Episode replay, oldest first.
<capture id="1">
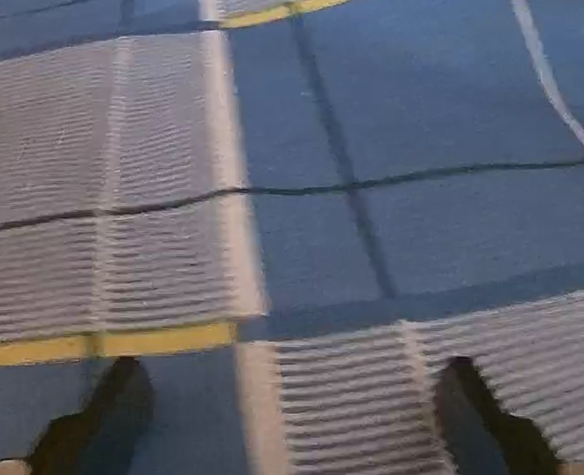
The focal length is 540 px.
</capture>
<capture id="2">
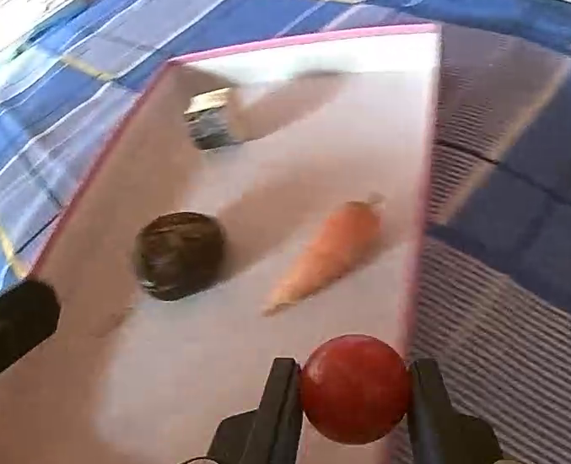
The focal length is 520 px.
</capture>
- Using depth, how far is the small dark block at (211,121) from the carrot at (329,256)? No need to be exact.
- 5 inches
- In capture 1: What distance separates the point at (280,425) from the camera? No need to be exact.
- 5 inches
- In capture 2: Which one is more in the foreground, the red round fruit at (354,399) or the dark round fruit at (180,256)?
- The red round fruit
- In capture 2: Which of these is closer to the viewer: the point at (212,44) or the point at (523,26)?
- The point at (523,26)
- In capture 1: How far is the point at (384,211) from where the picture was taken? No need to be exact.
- 6 inches
